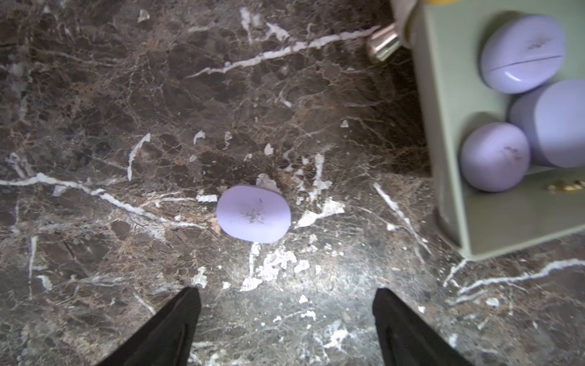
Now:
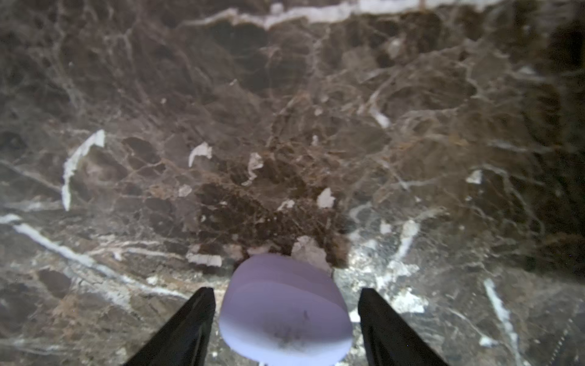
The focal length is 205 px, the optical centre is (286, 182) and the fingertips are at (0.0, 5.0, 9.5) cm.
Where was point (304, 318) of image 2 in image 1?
[260, 202]
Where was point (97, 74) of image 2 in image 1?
[147, 106]
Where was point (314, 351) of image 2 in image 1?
[269, 222]
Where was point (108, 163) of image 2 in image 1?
[152, 150]
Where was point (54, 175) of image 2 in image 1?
[124, 161]
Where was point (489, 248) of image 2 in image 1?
[368, 163]
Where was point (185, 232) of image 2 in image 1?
[194, 182]
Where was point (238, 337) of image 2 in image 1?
[228, 221]
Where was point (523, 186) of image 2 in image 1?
[372, 124]
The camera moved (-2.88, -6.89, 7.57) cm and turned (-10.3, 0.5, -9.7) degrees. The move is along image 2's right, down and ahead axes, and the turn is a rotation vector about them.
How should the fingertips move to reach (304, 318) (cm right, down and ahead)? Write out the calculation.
Same point in image 1: (260, 202)
Lens distortion: small
Without the rotation = (260, 202) rotated by (10.3, -0.5, 9.7) degrees = (258, 160)
Disparity in y = 160 − 318 = -158 px
Pixels from centre = 160 − 182 = -22 px
Depth = (focal length × move down − pixels from centre × move ahead) / disparity = (205 × (-6.89) − (-22) × 7.57) / (-158) = (-1412.45 − (-166.54)) / (-158) = -1245.91 / (-158) = 7.9 cm
Right of the camera ≈ 0.7 cm
Down from the camera ≈ 4.9 cm
Offset = (right, down, depth) − fingertips = (0.7, 4.9, 7.9) − (0.0, 5.0, 9.5) = (0.7, -0.1, -1.6) cm
Would the fingertips close on that exact spot? yes
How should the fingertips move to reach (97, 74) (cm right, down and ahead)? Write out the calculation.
Same point in image 1: (147, 106)
Lens distortion: small
Without the rotation = (147, 106) rotated by (10.3, -0.5, 9.7) degrees = (150, 34)
Disparity in x = 150 − 97 = 53 px
Pixels from centre = 150 − 286 = -136 px
Depth = (focal length × move right − pixels from centre × move ahead) / disparity = (205 × (-2.88) − (-136) × 7.57) / 53 = (-590.4 − (-1029.52)) / 53 = 439.12 / 53 = 8.3 cm
Right of the camera ≈ -7.7 cm
Down from the camera ≈ -4.1 cm
Offset = (right, down, depth) − fingertips = (-7.7, -4.1, 8.3) − (0.0, 5.0, 9.5) = (-7.7, -9.1, -1.2) cm
Would the fingertips close on that exact spot? no
